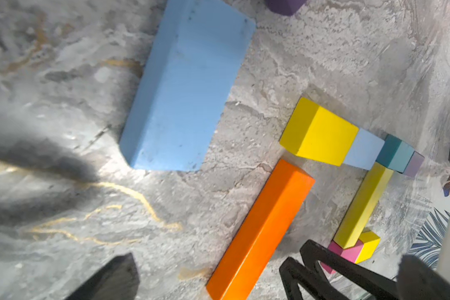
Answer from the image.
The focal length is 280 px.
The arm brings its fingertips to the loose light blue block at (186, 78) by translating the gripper 27 mm to the left, 56 mm up and 28 mm forward.
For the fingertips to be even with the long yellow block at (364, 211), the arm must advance 147 mm.
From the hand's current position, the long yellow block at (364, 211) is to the right.
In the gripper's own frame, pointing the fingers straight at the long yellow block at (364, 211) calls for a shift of 99 mm to the right and 118 mm down.
